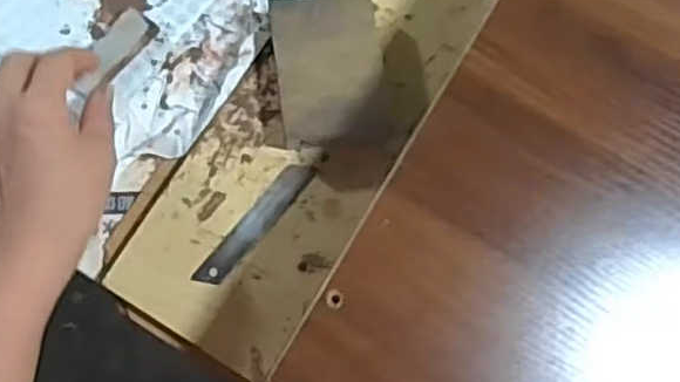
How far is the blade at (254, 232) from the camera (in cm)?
49.8
